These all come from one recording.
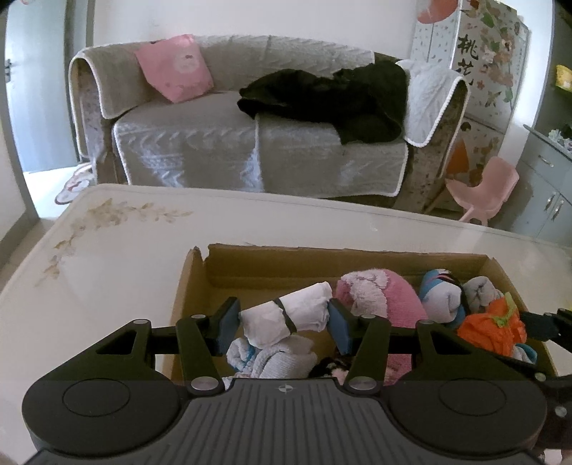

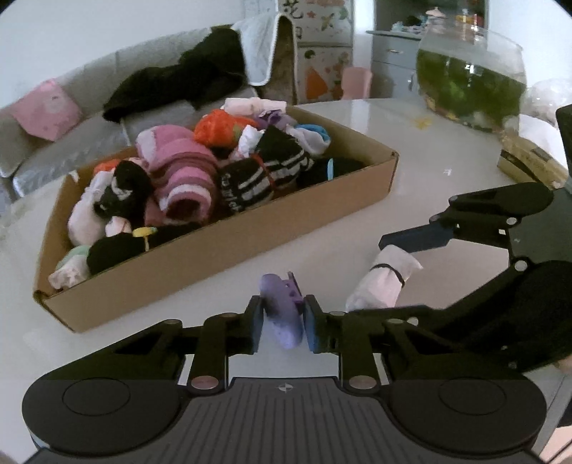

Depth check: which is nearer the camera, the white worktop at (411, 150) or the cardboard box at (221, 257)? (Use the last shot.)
The cardboard box.
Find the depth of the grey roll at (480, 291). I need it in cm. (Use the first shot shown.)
Roughly 19.4 cm.
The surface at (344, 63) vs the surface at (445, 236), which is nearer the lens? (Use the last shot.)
The surface at (445, 236).
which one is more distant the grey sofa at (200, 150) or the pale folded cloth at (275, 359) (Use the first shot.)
The grey sofa.
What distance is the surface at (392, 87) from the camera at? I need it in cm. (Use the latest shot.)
Roughly 112.6 cm.
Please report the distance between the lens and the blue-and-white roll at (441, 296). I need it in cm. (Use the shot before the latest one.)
Roughly 17.2 cm.
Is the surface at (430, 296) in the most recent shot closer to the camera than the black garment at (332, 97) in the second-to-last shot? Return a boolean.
True
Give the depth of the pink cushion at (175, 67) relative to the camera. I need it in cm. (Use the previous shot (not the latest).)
Roughly 95.3 cm.
